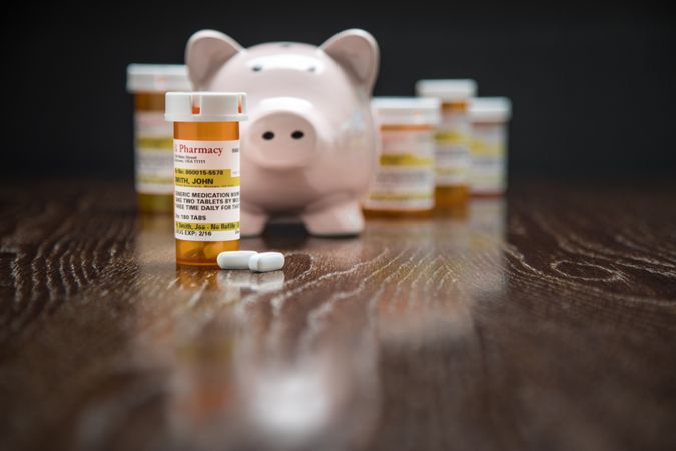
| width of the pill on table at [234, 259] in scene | 0.8 cm |
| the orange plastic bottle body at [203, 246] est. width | 2.7 cm |
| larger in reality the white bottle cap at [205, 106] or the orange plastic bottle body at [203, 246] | The orange plastic bottle body |
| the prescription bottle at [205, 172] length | 7.5 cm |
